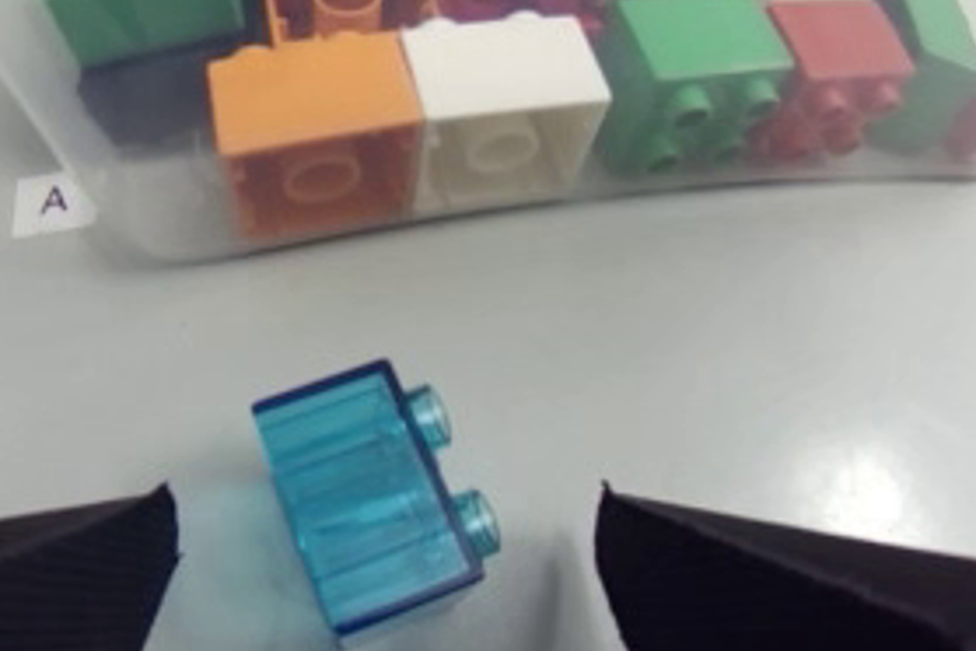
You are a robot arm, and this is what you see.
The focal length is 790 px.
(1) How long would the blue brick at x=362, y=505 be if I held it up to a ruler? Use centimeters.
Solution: 3.1 cm
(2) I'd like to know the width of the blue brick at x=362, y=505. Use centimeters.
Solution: 2.0 cm
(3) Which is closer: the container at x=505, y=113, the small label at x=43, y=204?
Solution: The container
